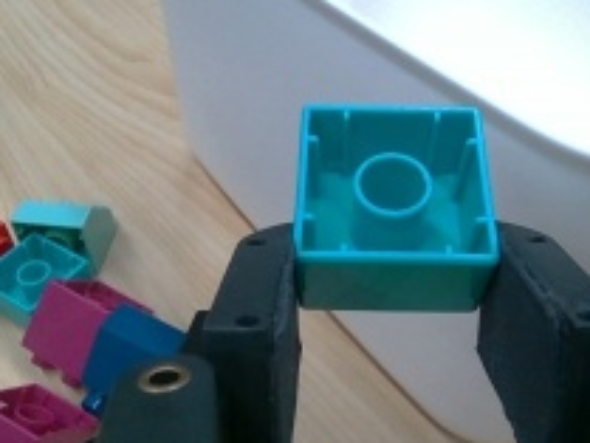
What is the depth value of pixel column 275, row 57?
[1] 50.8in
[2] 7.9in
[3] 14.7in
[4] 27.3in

2

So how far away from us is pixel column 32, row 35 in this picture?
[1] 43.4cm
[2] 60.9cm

1

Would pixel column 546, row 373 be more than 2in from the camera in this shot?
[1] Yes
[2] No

1

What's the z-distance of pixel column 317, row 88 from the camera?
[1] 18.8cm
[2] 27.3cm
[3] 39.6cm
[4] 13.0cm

1

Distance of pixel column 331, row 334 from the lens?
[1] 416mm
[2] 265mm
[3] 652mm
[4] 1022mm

2

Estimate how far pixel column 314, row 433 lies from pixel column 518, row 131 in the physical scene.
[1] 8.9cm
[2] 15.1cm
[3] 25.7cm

2

